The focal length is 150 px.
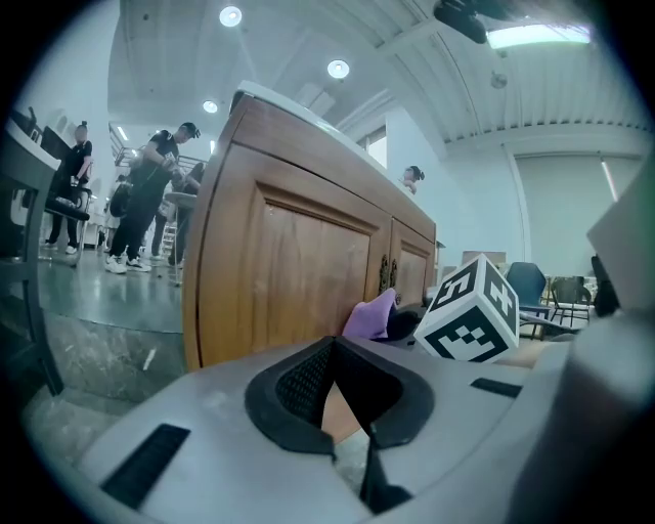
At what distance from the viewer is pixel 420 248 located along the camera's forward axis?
1.223ft

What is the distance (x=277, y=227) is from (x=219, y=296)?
0.09 m

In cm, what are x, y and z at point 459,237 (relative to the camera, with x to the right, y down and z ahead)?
(189.8, -33.7, 185.7)

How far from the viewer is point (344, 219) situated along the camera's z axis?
0.21 m

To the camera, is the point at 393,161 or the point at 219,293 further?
the point at 393,161

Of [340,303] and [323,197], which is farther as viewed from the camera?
[340,303]

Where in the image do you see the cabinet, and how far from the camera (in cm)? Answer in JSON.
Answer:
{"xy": [287, 276], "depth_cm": 17.0}

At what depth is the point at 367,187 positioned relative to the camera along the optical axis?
0.24 meters

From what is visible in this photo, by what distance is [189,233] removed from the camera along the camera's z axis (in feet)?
0.34

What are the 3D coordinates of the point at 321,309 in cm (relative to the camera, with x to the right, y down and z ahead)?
(-0.9, 6.4, 19.9)

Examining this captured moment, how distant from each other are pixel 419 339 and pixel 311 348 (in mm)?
91

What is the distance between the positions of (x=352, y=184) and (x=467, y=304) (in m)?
0.20

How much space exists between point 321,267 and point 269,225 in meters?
0.08

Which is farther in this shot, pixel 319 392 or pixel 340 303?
pixel 340 303

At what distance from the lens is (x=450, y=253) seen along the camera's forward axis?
1.93 metres

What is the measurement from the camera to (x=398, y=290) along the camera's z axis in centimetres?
32.1

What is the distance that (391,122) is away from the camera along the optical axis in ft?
8.98

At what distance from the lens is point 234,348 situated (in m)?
0.13
